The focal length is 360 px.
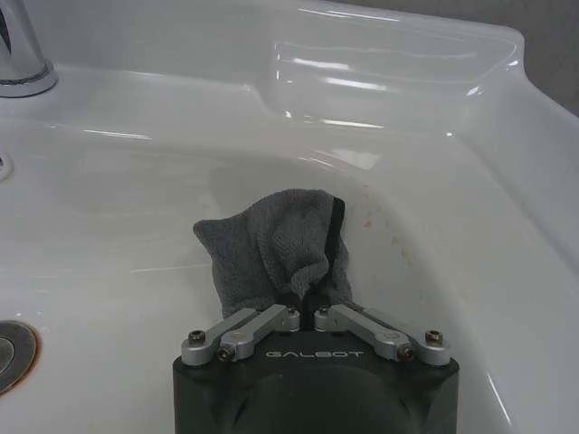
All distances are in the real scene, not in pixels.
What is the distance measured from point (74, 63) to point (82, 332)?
21.2cm

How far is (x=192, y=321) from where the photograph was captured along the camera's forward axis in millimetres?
261

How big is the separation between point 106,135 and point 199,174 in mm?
69

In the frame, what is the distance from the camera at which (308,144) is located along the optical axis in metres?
0.26

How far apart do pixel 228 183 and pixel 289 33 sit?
136mm

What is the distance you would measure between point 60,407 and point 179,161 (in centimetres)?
18.0

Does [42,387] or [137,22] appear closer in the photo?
[42,387]

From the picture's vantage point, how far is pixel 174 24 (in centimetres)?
27.5

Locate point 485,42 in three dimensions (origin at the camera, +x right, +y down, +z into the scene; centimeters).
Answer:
(17.4, -15.3, 30.1)

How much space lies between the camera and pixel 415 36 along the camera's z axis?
0.967ft

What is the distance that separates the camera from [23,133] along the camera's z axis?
0.768ft

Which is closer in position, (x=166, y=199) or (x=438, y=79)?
(x=166, y=199)

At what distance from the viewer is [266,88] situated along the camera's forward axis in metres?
0.29

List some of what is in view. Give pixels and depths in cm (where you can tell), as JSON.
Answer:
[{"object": "dark grey towel", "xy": [272, 249]}, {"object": "basin wall", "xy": [390, 99], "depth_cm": 30.7}]

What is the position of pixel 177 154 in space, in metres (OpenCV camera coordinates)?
(-0.076, -0.046, 0.252)

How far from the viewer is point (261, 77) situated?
0.965 feet

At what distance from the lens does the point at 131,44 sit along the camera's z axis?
281mm

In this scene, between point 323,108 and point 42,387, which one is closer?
point 42,387
